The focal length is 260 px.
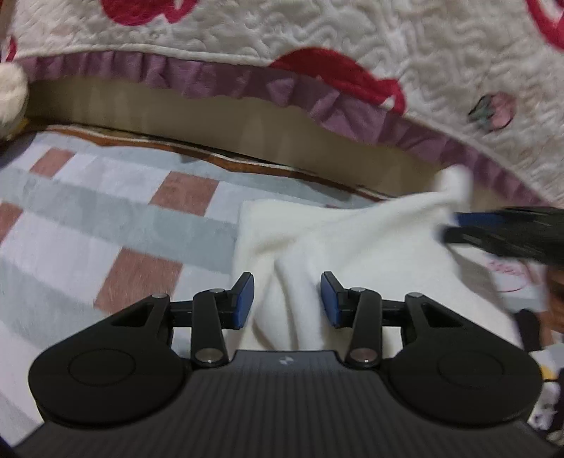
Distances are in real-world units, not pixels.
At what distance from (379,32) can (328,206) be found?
238 millimetres

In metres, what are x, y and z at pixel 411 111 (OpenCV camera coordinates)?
(0.168, -0.143, 0.300)

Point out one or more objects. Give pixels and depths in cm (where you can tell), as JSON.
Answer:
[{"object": "quilted cover", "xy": [317, 53], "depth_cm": 25.4}, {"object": "purple ruffle", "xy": [211, 78], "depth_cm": 28.3}, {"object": "checked blanket", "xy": [105, 218], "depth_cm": 25.1}, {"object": "white fleece garment", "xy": [352, 243], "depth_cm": 15.6}, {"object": "printed mat", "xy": [507, 271]}]

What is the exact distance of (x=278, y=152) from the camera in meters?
0.375

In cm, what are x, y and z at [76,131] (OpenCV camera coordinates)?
(-36.8, -15.5, 34.0)

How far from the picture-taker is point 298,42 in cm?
25.3

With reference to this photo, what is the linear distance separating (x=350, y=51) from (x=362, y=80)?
3.7cm

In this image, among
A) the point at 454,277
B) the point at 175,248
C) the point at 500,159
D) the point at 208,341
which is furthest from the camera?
the point at 500,159

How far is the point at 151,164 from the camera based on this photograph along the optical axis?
32.9 centimetres

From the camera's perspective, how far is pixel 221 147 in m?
0.378

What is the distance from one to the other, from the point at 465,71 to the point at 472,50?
3.4cm

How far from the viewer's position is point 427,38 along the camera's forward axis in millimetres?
229

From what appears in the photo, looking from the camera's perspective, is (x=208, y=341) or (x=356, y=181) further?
(x=356, y=181)

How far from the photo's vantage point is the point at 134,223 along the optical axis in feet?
0.850

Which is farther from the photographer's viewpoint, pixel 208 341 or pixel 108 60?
pixel 108 60

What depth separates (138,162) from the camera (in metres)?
0.327

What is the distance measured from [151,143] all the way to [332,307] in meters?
0.372

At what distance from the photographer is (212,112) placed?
339 mm
